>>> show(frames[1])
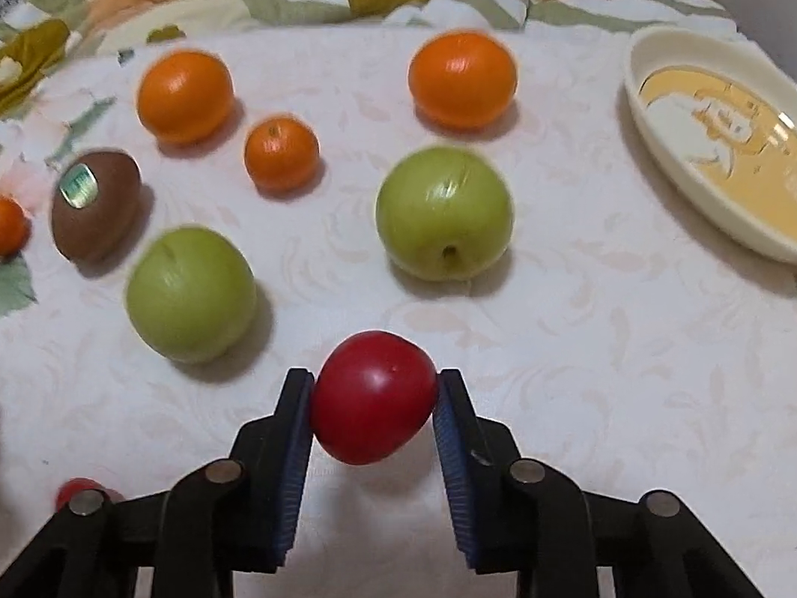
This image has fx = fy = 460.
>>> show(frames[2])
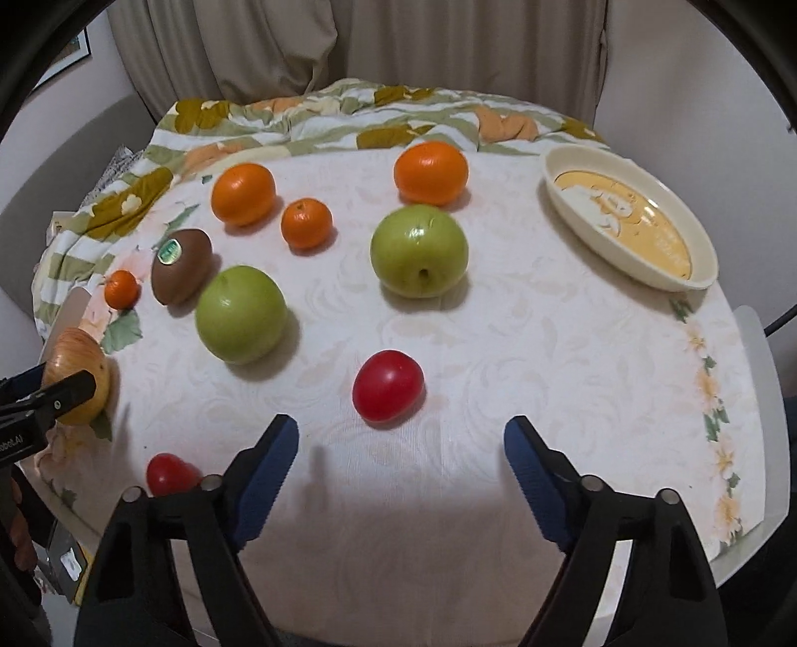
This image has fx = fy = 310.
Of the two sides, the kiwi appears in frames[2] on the left.
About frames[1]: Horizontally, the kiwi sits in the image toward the left.
